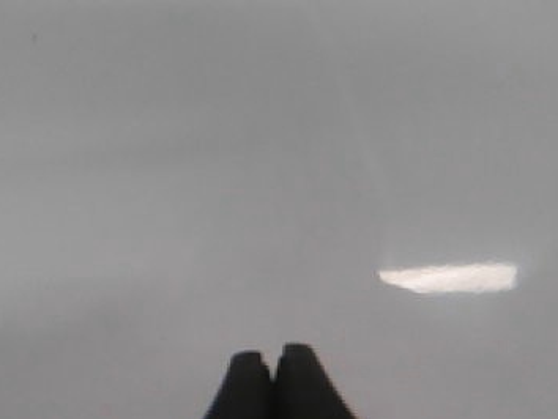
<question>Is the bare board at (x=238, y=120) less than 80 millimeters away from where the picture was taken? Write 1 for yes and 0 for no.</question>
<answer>0</answer>
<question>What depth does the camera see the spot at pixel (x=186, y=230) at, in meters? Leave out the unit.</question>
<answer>0.196</answer>
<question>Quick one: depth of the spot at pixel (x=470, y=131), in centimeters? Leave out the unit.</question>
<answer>19.2</answer>
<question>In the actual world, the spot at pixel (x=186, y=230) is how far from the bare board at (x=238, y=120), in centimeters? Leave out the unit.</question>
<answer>3.1</answer>
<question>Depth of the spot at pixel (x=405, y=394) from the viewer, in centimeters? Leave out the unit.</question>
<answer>19.4</answer>
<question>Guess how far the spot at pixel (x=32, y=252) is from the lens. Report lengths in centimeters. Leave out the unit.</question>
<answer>19.7</answer>
